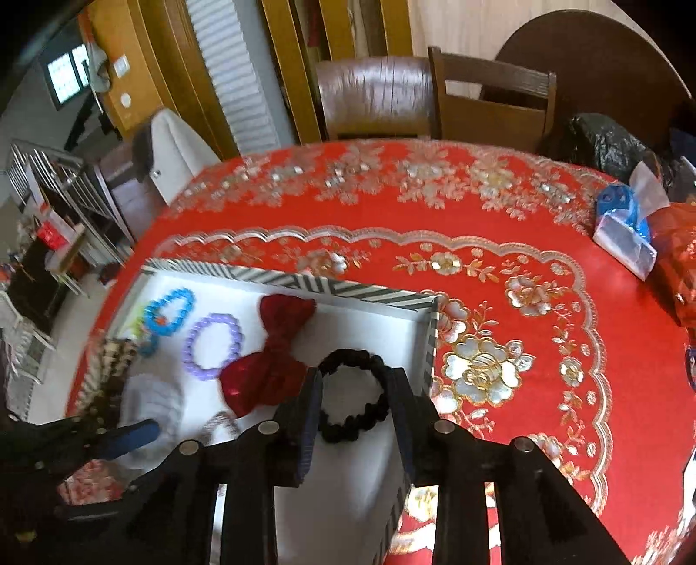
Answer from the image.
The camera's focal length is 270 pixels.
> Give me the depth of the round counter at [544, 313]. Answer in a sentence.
That's 19.6 centimeters.
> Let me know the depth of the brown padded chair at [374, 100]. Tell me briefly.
Depth: 63.0 centimeters.
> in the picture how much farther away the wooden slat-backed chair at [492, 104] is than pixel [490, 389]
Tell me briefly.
Looks like 33.1 centimeters.
